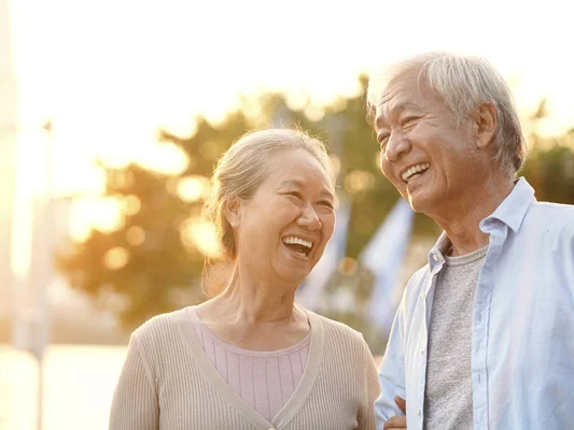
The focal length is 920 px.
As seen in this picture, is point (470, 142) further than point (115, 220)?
No

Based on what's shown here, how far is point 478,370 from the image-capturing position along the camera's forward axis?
8.63 ft

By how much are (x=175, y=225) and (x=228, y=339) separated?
87.0 ft

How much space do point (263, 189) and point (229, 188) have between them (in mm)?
168

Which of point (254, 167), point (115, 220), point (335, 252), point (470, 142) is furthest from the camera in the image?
point (115, 220)

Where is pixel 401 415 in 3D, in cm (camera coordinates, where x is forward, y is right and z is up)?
(309, 38, -68)

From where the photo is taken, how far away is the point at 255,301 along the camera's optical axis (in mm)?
3402

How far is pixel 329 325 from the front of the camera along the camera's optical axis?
11.6ft

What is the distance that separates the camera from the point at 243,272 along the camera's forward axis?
3.44m

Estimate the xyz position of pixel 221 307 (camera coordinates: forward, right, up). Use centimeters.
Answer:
(348, -25, -35)

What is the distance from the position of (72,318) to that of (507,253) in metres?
62.5

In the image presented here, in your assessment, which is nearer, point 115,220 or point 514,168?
point 514,168

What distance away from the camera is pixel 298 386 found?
3277mm

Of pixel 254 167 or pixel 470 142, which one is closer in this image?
pixel 470 142

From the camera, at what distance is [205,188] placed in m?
30.1

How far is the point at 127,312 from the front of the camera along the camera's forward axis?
32.2 metres

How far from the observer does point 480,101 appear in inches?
115

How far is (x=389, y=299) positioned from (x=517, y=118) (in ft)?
49.3

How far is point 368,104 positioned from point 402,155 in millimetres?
388

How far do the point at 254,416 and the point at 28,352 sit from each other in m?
4.73

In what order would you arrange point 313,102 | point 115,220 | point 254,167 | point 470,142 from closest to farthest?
point 470,142
point 254,167
point 313,102
point 115,220

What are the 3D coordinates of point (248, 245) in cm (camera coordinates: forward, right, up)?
(338, -14, -11)

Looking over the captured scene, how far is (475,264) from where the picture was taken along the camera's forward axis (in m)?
2.87
